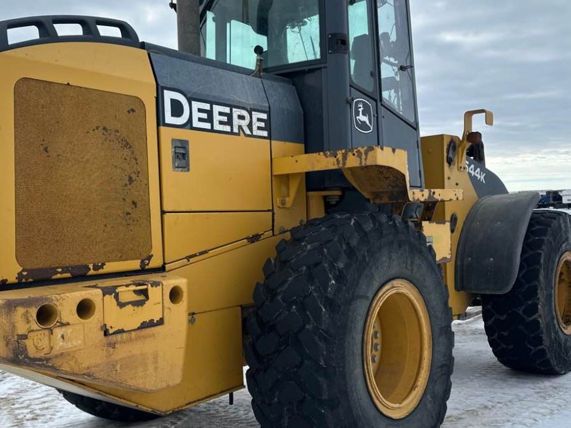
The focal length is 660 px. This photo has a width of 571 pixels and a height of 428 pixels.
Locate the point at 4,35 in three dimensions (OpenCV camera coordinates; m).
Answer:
(-1.18, -0.75, 2.74)

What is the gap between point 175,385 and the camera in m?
2.93

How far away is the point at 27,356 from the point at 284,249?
4.22ft

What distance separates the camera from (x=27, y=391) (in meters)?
5.21

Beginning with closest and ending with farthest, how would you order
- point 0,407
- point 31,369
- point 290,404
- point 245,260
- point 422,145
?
point 31,369, point 290,404, point 245,260, point 0,407, point 422,145

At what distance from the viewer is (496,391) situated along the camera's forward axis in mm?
5088

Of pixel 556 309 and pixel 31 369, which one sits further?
pixel 556 309

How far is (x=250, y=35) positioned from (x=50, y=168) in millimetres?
1887

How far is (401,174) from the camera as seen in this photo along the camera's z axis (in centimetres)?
380

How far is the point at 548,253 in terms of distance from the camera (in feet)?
18.0

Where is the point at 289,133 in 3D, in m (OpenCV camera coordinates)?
(0.02, -0.47, 3.89)

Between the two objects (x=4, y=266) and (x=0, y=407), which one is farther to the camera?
(x=0, y=407)

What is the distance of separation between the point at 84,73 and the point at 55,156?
15.7 inches

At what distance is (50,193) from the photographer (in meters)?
2.75

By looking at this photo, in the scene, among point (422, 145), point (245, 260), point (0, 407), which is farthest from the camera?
point (422, 145)

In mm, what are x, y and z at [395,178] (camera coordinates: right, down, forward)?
(625, -201, 3827)

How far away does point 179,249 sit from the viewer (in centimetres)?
318

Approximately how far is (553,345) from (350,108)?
282 centimetres

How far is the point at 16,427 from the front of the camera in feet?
14.2

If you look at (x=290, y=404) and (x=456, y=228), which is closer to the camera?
(x=290, y=404)

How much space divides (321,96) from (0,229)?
2.05m

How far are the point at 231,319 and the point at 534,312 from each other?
294 cm

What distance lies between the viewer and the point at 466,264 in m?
5.28
